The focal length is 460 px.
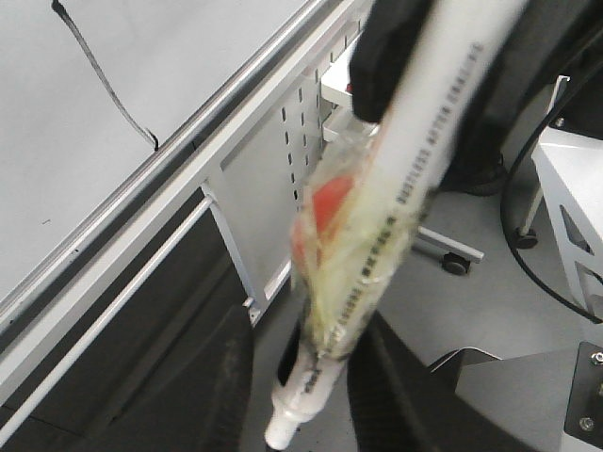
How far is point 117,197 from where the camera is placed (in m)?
0.379

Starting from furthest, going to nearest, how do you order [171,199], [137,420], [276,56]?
[276,56] > [171,199] > [137,420]

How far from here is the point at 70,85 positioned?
30.8cm

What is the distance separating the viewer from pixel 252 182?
1.908 ft

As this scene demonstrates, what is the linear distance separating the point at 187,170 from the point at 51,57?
0.573 ft

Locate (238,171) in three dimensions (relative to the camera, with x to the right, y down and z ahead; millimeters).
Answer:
(-73, -41, 539)

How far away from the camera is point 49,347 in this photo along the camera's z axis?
379 millimetres

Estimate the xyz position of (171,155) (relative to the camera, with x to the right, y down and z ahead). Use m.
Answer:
(-0.117, -0.046, 0.415)

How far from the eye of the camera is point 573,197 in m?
0.456

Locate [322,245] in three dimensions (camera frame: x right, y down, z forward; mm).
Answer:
(4, 7, 87)

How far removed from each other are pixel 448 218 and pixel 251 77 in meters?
1.001

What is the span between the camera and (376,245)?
0.080 m

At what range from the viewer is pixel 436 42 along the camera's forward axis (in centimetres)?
7.3

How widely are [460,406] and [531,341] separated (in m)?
1.218

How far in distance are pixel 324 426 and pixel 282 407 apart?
105.7 cm

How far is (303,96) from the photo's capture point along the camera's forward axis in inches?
24.52

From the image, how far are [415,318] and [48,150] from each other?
1037mm

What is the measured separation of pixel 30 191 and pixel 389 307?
1.018 meters

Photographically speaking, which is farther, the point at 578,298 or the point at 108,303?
the point at 578,298

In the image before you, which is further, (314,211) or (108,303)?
(108,303)

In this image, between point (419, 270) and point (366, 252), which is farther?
point (419, 270)

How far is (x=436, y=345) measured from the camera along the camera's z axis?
1.144 metres

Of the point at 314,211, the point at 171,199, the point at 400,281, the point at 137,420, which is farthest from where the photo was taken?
the point at 400,281
